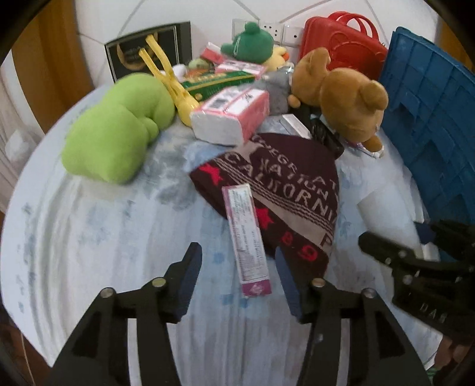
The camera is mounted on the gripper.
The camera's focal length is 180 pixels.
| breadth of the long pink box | 0.028 m. |
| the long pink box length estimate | 0.110 m. |
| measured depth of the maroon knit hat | 0.190 m. |
